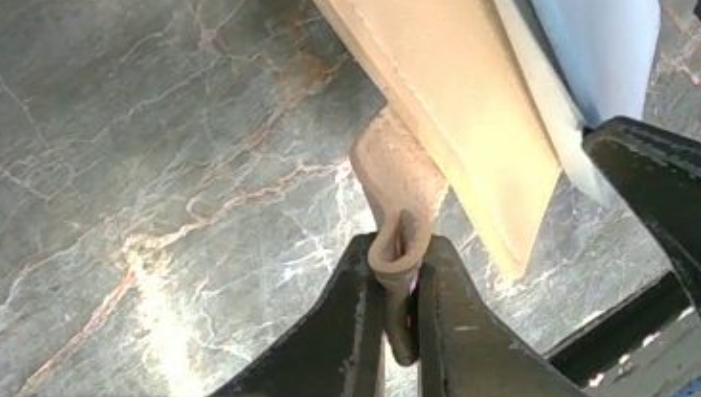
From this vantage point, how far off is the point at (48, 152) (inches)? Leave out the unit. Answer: 5.6
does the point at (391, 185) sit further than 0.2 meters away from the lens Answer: No
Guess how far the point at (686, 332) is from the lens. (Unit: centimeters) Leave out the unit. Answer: 35.3
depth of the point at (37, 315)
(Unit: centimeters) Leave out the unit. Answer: 15.6
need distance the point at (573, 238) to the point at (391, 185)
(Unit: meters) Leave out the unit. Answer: 0.130
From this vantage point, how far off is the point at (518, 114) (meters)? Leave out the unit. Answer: 0.165
